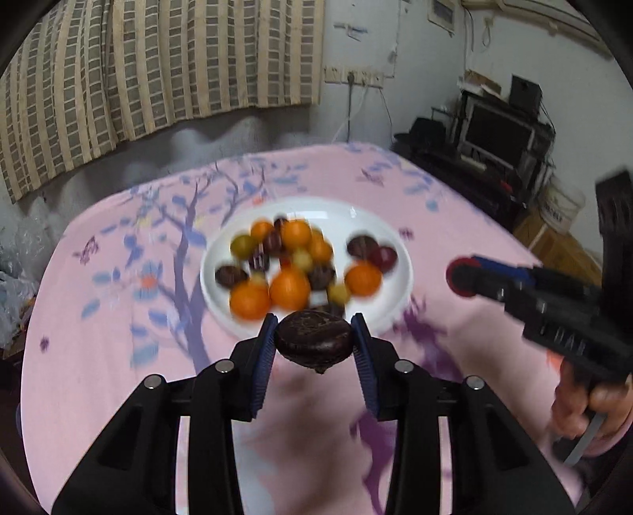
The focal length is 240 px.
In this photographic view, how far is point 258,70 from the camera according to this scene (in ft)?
2.049

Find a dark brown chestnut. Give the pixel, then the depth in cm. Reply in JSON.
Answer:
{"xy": [313, 340], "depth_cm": 9.9}

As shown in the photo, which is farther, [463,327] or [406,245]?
[406,245]

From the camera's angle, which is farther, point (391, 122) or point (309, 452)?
point (391, 122)

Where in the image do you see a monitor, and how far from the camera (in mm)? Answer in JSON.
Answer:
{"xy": [503, 134], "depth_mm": 915}

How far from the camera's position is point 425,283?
29.9cm

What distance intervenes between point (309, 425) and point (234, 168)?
50.3cm

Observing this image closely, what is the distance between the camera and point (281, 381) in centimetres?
20.6

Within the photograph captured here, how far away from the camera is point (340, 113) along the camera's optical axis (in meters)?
1.004

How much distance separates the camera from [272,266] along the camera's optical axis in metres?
0.301

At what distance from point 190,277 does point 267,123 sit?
0.856 meters

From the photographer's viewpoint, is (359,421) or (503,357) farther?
(503,357)

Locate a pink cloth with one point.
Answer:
(99, 356)

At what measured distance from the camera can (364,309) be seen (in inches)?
10.37

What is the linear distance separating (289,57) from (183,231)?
2.540ft

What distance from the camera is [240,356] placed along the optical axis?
89mm

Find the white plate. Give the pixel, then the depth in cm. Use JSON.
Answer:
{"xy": [397, 285], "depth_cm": 27.3}

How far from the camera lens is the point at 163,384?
64 millimetres

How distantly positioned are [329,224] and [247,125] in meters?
0.760

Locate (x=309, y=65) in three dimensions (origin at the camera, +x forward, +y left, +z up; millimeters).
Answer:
(694, 15, 726)

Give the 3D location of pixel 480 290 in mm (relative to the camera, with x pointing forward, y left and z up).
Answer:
(122, -101, -19)
